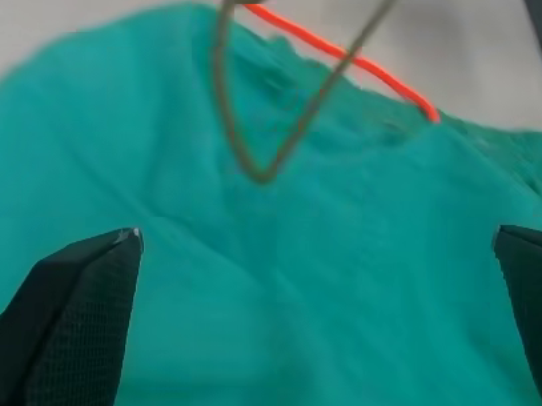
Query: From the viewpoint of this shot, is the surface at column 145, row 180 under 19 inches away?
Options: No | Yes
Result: Yes
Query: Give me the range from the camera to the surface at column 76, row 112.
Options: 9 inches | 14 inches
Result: 9 inches
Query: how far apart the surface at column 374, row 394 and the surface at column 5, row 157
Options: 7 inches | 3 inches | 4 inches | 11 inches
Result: 7 inches
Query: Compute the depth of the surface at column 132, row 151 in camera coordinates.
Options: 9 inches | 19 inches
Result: 9 inches
